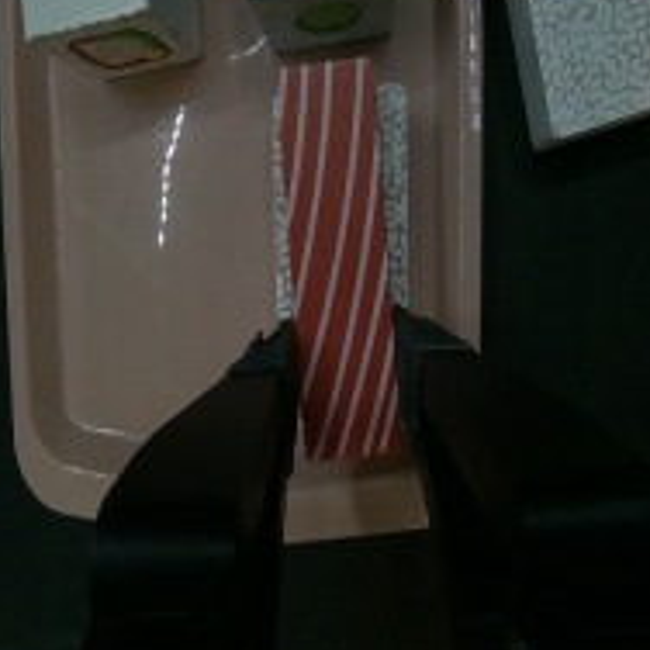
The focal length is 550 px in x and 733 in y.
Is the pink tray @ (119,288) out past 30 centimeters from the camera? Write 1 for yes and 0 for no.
0
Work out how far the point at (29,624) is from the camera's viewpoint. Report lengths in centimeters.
20.1 centimeters
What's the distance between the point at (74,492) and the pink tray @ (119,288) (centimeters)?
5.2 centimeters
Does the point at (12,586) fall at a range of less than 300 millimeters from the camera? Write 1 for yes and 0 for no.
1
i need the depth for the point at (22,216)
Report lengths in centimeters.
17.5 centimeters
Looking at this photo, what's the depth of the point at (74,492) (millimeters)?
179 millimeters
